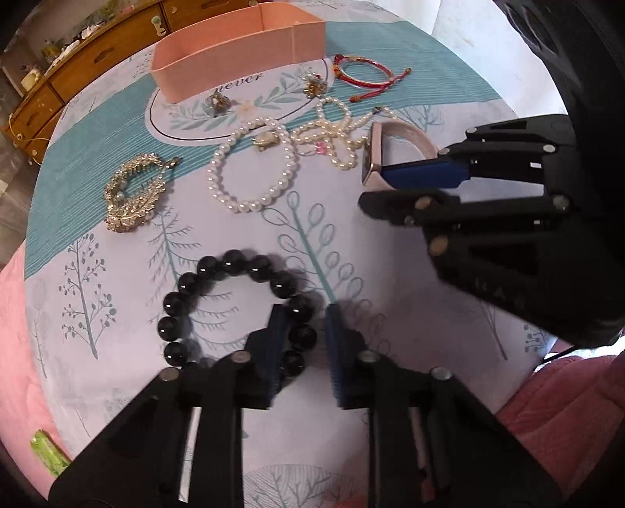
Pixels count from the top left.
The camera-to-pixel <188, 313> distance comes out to 13.0 centimeters.
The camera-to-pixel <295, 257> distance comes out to 14.0 centimeters.
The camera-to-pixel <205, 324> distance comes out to 12.9 centimeters.
